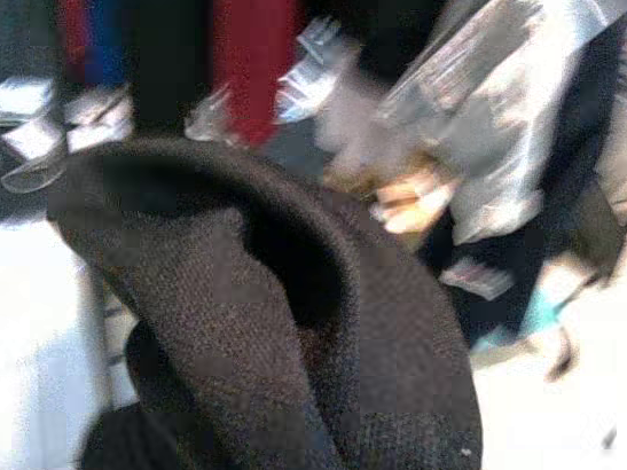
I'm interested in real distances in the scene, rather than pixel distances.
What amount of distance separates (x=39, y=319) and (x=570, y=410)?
46.40 inches

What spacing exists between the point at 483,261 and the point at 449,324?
571 mm

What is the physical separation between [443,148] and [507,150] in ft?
0.321

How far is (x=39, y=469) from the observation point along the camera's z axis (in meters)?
0.797

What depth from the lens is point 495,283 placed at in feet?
2.052

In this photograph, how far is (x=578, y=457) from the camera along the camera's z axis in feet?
3.128

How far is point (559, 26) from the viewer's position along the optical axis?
40.8 cm

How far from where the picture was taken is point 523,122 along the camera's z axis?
0.429m

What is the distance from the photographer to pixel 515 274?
0.595 m

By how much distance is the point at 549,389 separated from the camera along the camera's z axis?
1.062 metres

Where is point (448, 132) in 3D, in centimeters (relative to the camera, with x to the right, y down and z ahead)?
(15.2, -11.6, 52.3)

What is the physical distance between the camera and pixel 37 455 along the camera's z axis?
2.658 feet

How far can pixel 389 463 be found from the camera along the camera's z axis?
0.070 m

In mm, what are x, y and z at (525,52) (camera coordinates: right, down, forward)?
(192, -166, 419)

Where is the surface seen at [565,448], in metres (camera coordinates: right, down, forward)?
(0.537, 0.456, 0.963)
